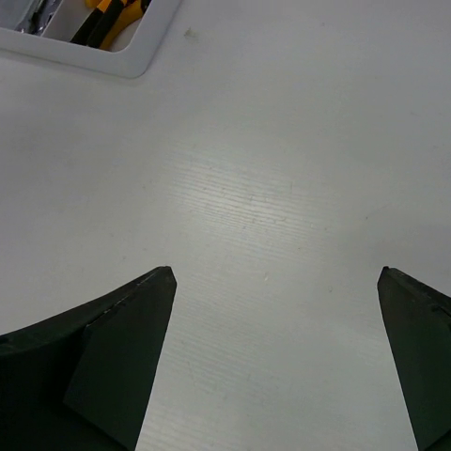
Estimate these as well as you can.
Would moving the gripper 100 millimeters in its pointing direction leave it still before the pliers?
Yes.
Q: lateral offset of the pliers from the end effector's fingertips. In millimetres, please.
172 millimeters left.
